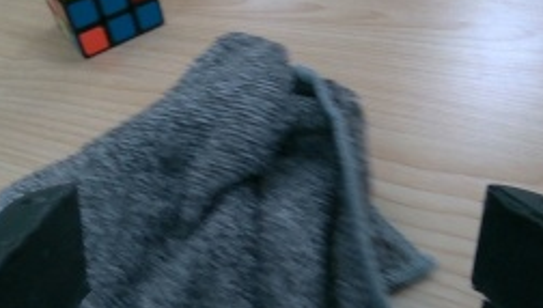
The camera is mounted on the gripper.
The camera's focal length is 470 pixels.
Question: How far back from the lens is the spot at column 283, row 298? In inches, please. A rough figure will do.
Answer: About 6 in from the camera.

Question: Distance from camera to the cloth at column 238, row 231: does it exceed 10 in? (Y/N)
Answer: N.

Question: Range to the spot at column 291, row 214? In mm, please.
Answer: Around 168 mm.

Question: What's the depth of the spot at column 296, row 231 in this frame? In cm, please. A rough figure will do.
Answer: It's 16 cm away.

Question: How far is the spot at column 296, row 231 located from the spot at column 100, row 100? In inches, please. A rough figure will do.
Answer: They're about 6 in apart.

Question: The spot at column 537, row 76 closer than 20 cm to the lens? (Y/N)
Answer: N.

